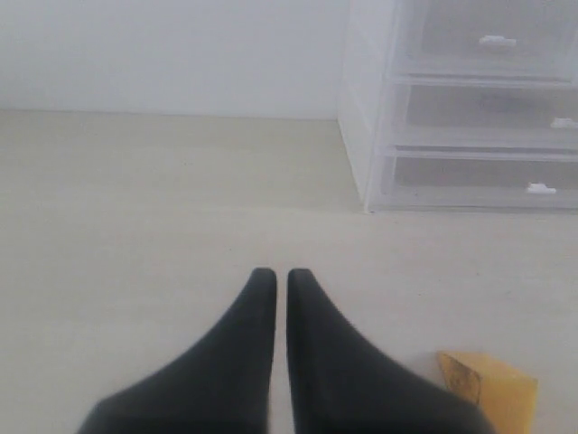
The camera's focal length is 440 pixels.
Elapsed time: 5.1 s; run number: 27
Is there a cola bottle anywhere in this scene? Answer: No, there is no cola bottle in view.
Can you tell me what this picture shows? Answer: A dark two-fingered gripper is held over a pale surface, with a yellow-orange block-shaped object nearby and a white set of drawers in the background.
Judging from the image, how far is the spot at pixel (118, 145) from the point located at (491, 392)? Answer: 0.506 m
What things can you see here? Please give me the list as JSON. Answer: ["pale flat surface", "white unit with drawers", "yellow-orange block-shaped object", "dark gripper fingers", "white wall or panel"]
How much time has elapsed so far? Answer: The elapsed time is 5.1 s.
Would the spot at pixel (91, 252) be farther from the viewpoint than the point located at (491, 392)? True or false? Answer: true
